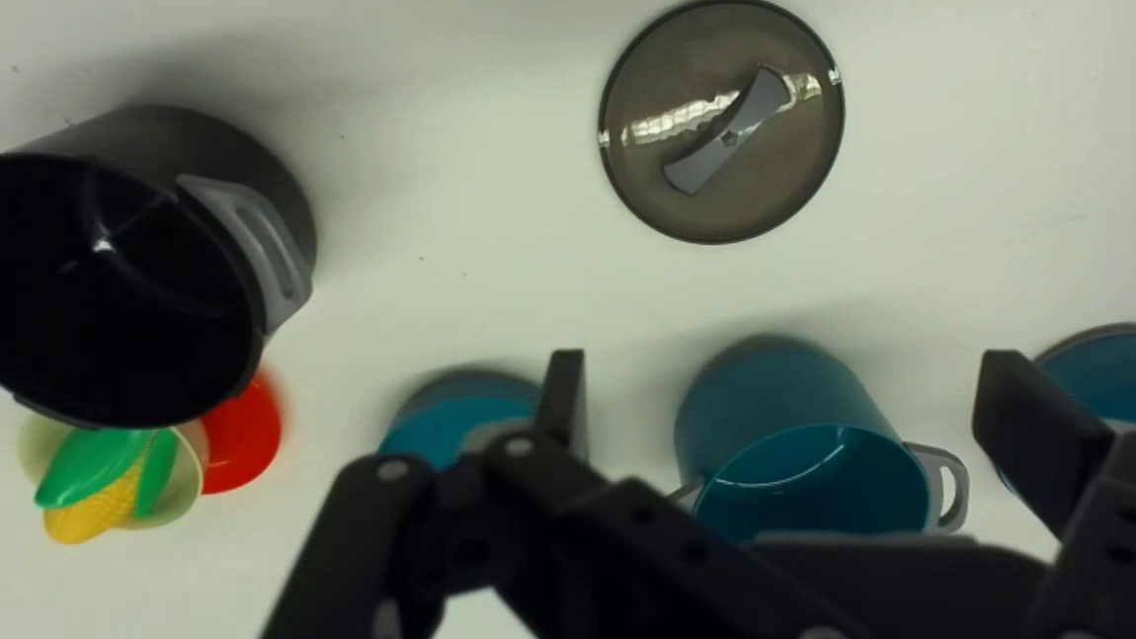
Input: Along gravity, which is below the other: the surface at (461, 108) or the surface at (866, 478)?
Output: The surface at (461, 108)
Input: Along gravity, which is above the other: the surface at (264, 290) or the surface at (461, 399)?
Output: The surface at (264, 290)
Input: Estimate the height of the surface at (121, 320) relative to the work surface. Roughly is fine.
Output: Approximately 3 cm
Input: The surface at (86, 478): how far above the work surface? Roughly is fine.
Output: Approximately 6 cm
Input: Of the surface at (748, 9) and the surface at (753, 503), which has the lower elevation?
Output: The surface at (748, 9)
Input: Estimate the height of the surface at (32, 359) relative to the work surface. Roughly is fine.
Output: Approximately 7 cm
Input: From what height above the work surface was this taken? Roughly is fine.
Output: Approximately 33 cm
